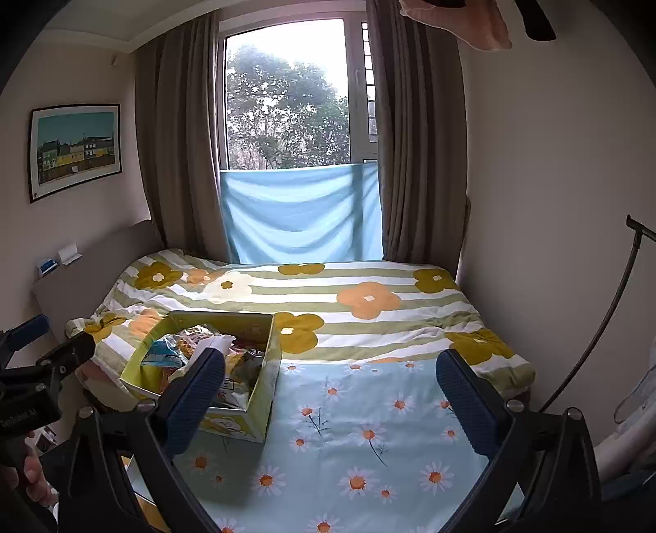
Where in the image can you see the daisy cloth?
(369, 431)

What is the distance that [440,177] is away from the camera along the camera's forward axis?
4.295 feet

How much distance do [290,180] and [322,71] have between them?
84.0cm

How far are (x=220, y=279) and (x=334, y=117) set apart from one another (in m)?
1.26

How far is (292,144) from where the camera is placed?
149.5 centimetres

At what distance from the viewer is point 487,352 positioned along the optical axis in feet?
2.23

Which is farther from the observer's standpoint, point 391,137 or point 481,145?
point 391,137

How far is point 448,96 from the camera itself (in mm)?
1063

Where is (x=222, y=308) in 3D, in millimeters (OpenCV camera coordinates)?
(-493, 134, 1101)

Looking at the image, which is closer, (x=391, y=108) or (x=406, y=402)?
(x=406, y=402)

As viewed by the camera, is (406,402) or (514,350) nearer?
(406,402)

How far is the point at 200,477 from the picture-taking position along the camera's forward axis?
0.979ft

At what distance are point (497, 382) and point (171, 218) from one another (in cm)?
196.7

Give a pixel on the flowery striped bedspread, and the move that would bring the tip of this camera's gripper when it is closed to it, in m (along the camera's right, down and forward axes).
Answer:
(328,295), offset (0.002, 0.036, 1.044)

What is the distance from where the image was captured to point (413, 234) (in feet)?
4.93

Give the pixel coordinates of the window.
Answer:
(287, 103)

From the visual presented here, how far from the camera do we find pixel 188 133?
124.7 cm

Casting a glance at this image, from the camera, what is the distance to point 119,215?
1.16 m

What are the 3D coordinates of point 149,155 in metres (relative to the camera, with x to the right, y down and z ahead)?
(-1.280, -0.893, 1.290)

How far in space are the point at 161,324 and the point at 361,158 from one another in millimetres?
1468
